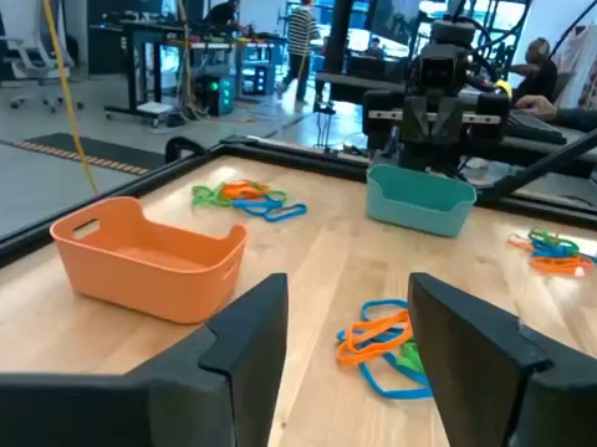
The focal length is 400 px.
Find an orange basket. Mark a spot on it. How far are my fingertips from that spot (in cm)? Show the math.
Where the fingertips would meet: pixel (349, 297), depth: about 11.0 cm
Orange basket: pixel (143, 265), depth: about 30.4 cm
Ahead = object depth - fingertip depth = 30.4 - 11.0 = 19.4 cm
Right of the fingertips: about -13.7 cm
Down from the fingertips: about 0.9 cm
Distance = sqrt(ahead^2 + right^2 + down^2) = sqrt(19.4^2 + (-13.7)^2 + 0.9^2) = 23.8 cm
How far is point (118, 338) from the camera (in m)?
0.311
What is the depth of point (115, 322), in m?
0.326
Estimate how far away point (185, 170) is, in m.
0.660
